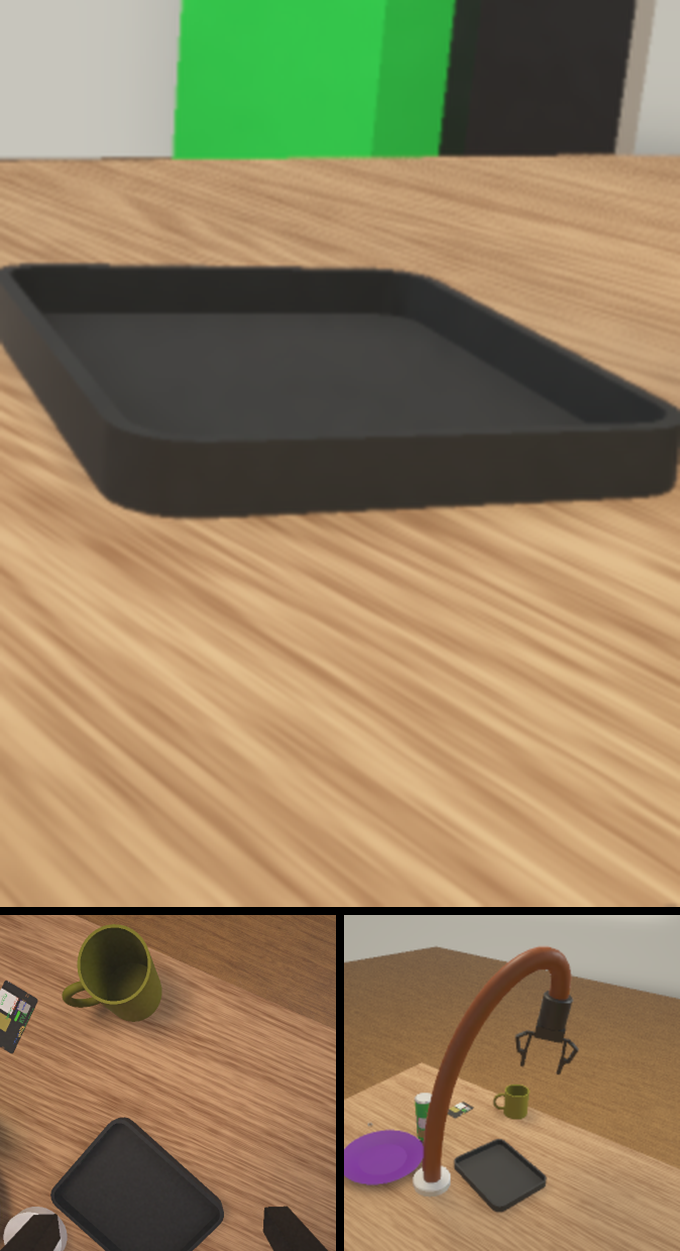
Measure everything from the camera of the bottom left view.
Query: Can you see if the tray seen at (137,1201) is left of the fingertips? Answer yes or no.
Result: Yes.
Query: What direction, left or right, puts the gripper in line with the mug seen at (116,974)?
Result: Left.
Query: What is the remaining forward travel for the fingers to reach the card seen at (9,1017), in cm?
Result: 29.4 cm.
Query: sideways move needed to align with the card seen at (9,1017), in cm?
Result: Left: 21.7 cm.
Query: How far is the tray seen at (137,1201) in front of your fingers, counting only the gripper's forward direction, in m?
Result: 0.249 m.
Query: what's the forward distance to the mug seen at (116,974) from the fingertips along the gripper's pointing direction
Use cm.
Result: 27.8 cm.
